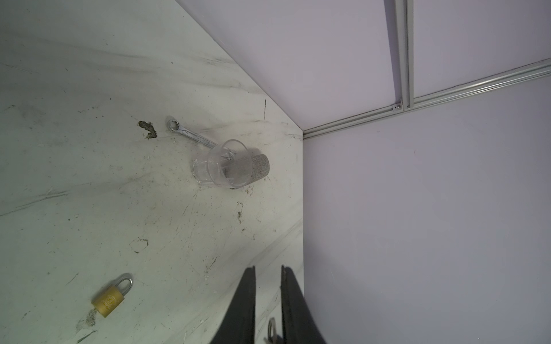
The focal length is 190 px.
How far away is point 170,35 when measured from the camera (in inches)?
14.88

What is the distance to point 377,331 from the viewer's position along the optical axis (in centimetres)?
59.5

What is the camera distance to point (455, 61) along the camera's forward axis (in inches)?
20.18

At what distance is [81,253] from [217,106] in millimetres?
336

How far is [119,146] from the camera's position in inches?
11.17

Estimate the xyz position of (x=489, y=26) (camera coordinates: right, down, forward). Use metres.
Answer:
(0.484, -0.295, 0.427)

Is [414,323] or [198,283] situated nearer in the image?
[198,283]

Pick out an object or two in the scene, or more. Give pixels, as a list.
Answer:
- small key [271, 330]

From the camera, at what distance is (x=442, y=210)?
571 mm

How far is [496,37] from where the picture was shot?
44.9 cm

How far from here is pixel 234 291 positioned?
0.419m

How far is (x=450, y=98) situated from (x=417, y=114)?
90 mm

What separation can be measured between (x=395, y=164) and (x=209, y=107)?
24.68 inches

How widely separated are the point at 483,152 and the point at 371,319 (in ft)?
1.864

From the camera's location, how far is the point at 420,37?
45.3 centimetres

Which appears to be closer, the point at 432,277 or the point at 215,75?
the point at 215,75

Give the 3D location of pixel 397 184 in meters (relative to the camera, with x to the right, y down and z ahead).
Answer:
(0.429, 0.047, 0.652)

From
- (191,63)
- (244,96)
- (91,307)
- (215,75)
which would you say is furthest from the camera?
(244,96)
